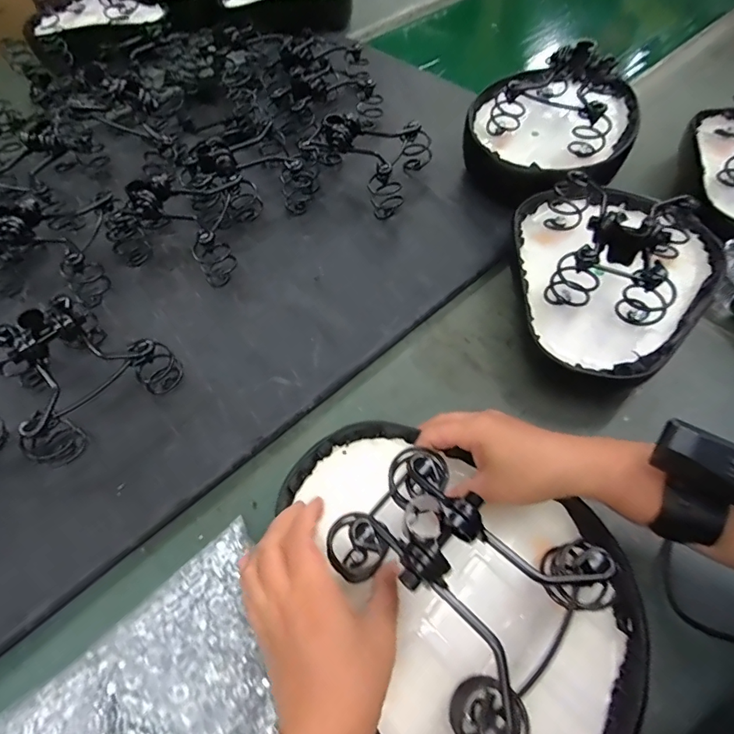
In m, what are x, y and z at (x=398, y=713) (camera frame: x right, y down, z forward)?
(0.023, 0.247, 0.329)

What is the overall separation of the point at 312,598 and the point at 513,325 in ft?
1.260

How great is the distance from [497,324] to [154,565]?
435 millimetres

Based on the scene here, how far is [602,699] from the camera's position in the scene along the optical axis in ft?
1.019

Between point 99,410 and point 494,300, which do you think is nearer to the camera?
point 99,410

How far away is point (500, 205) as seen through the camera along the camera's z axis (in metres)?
0.636

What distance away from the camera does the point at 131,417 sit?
481mm

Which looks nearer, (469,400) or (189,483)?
(189,483)

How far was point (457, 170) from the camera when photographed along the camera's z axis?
68.8 centimetres

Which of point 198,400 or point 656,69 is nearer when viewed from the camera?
point 198,400

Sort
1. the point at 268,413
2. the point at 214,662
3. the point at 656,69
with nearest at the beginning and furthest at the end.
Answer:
the point at 214,662 < the point at 268,413 < the point at 656,69

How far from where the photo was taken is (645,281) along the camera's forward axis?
1.380 ft

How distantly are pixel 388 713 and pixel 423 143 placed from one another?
0.669 meters

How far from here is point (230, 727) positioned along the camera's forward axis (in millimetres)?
316

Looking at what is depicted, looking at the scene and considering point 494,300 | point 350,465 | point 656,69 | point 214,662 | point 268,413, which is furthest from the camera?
point 656,69

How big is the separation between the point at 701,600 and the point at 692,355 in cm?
27.0

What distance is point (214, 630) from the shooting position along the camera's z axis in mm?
351

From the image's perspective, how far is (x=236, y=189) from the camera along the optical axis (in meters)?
0.608

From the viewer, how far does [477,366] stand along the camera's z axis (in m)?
0.518

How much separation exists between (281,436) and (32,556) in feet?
0.777

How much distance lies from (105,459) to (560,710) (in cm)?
43.5

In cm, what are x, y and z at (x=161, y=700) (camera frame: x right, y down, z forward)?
(-14.6, 23.7, 32.8)

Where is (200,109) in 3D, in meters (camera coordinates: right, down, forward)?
(-0.285, -0.439, 0.789)
